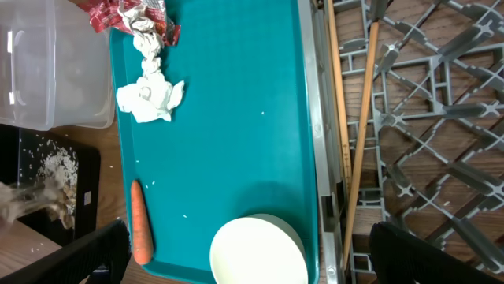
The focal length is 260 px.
[request] how should the end effector move to reach the carrot at <142, 237>, relative to itself
A rough figure will do.
[reply] It needs 0.17 m left, 0.23 m down and 0.23 m forward.
[request] How far forward along the tool axis does the wooden stick at <373, 36> sit relative to the gripper's fingertips? A rough figure will do.
[reply] Roughly 0.20 m ahead of the tips.
[request] Test item: indicate whether the wooden stick at <373, 36> is located left or right of the gripper.
[reply] I'm going with right.
